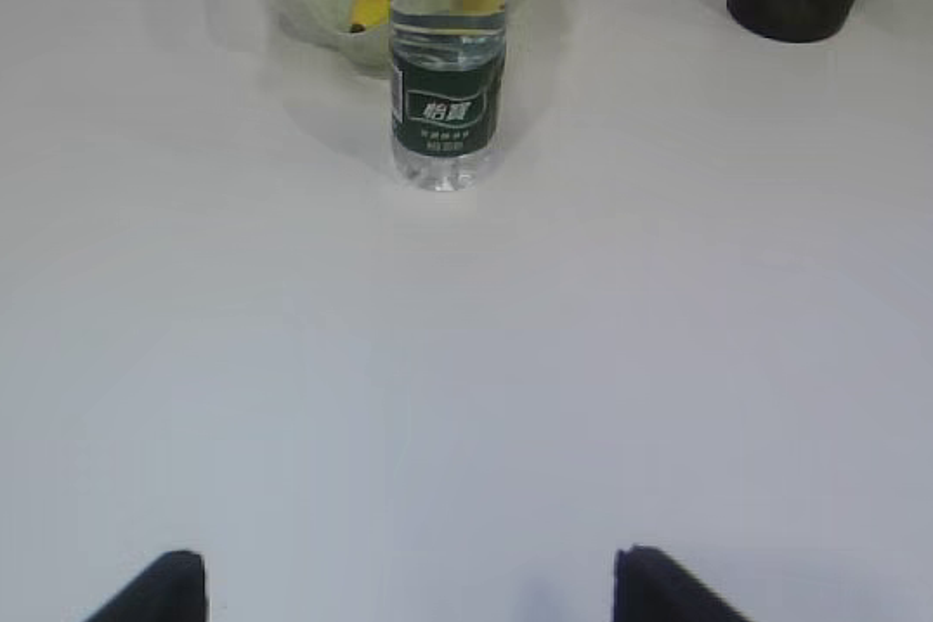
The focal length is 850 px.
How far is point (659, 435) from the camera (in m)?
0.394
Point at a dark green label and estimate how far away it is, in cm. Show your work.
Position in the image: (446, 110)
Opposite edges: (393, 105), (497, 107)
Size in pixels = √((497 − 393)² + (107 − 105)²) = 104 px
Physical size ≈ 5.5 cm
Distance = focal length × physical size / size in pixels = 850 × 5.5 / 104 = 45.0 cm
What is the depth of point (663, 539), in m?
0.364
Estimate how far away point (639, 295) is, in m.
0.444
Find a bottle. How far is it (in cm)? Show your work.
Position in the image: (446, 38)
Opposite edges: (392, 93), (498, 93)
Size in pixels = 498 − 392 = 106 px
Physical size ≈ 5.5 cm
Distance = focal length × physical size / size in pixels = 850 × 5.5 / 106 = 44.1 cm
